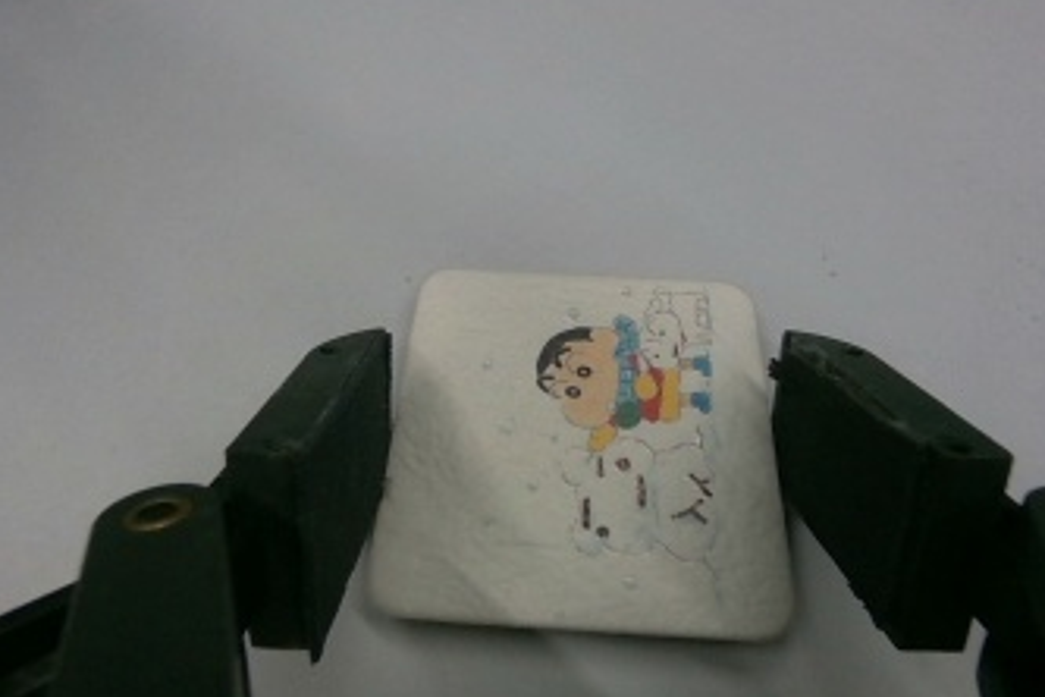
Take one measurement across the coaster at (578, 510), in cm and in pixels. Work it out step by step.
Real size ≈ 5.6 cm
Edge pixels: (577, 630), (598, 279)
Apparent size = √((598 − 577)² + (630 − 279)²) = 352 px
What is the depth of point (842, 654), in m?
0.094
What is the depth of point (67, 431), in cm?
11.2
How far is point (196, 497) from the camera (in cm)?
6.3
